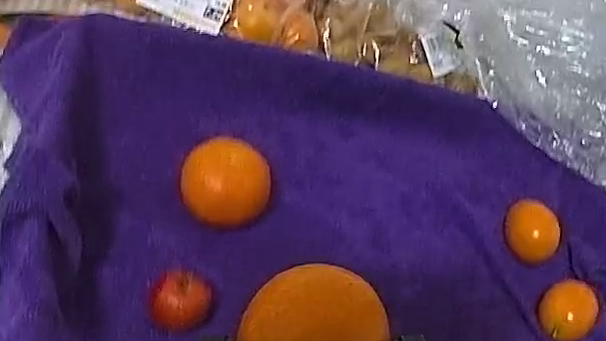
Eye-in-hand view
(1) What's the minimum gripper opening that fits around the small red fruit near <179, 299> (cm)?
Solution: Around 2.4 cm.
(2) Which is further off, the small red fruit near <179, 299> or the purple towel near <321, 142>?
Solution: The purple towel.
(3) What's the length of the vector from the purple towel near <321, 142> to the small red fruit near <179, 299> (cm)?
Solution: Around 15.1 cm.
